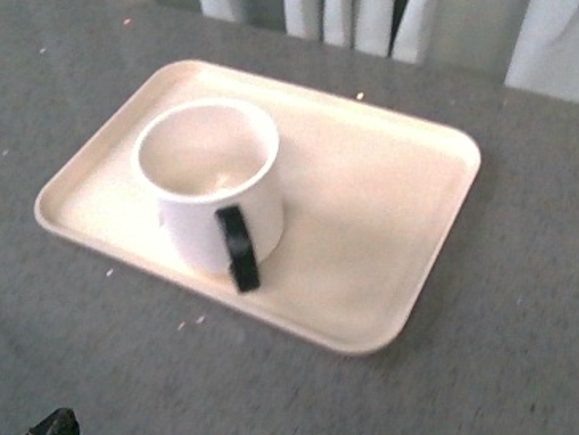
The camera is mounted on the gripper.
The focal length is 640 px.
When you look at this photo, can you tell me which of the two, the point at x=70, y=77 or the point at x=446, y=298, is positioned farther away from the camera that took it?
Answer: Looks like the point at x=70, y=77.
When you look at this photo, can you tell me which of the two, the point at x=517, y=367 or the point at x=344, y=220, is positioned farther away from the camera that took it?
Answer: Looks like the point at x=344, y=220.
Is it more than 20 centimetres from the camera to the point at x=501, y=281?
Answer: yes
